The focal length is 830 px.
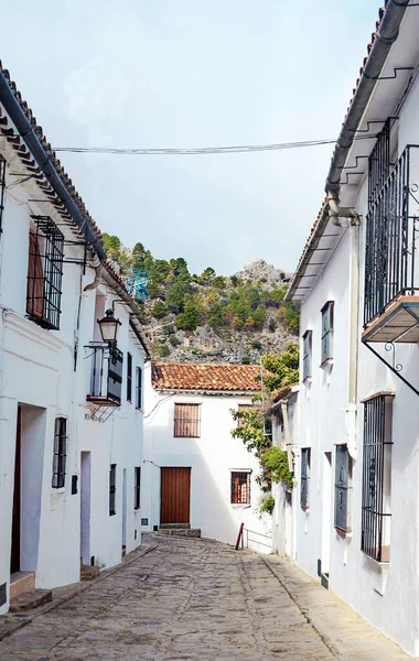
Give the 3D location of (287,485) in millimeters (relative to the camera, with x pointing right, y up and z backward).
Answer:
(1938, -3863, -20641)

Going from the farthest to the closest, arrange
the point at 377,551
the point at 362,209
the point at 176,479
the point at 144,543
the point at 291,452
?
the point at 176,479 > the point at 144,543 > the point at 291,452 > the point at 362,209 > the point at 377,551

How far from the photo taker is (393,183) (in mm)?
7016

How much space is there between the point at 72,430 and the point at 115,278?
10.8ft

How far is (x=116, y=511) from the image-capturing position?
18.1 meters

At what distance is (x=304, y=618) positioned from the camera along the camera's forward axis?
1003cm

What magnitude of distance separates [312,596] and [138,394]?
441 inches

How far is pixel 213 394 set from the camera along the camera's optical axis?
104 feet

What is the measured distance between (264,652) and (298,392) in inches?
436

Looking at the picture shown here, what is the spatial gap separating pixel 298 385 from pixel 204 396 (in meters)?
13.6

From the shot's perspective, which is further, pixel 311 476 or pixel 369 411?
pixel 311 476

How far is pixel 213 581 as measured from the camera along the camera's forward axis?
50.3 ft

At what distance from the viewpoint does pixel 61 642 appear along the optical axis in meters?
8.23

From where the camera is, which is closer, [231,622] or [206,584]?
[231,622]

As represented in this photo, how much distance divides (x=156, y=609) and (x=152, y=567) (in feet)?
21.1

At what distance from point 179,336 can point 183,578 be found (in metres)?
56.3

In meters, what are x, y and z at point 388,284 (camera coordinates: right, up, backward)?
(1.59, 0.41, -7.34)

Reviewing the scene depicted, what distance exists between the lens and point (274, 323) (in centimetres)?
7688

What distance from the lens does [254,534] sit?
30.0 m

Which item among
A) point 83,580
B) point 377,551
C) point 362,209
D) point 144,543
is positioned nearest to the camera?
point 377,551

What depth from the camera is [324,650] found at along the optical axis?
25.9ft

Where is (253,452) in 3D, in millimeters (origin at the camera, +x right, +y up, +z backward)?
(1628, -4554, -30938)

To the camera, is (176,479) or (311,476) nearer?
(311,476)
